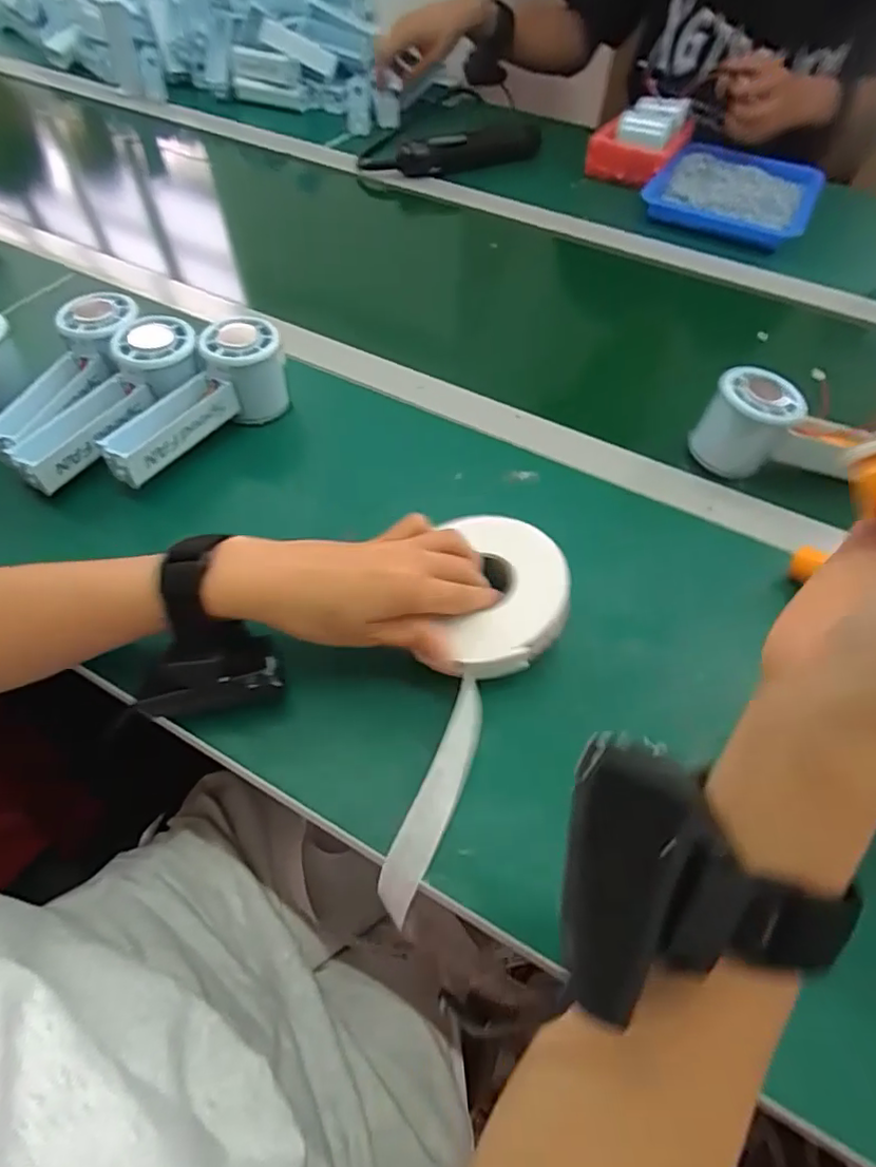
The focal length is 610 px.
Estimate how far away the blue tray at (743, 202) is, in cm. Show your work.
Endpoints: (647, 182), (808, 225)
Actual size ≈ 19.9 cm
Apparent size = √((808 − 647)² + (225 − 182)²) = 167 px
Depth = focal length × actual size ÷ apparent size = 610 × 19.9 ÷ 167 = 72.7 cm
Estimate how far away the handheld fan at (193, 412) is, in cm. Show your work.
Endpoints: (97, 445), (283, 352)
Actual size ≈ 14.8 cm
Apparent size = √((283 − 97)² + (445 − 352)²) = 208 px
Depth = focal length × actual size ÷ apparent size = 610 × 14.8 ÷ 208 = 43.4 cm
